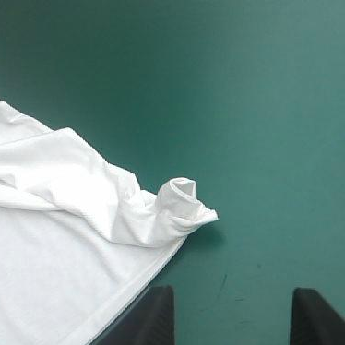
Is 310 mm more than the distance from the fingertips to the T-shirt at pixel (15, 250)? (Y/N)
N
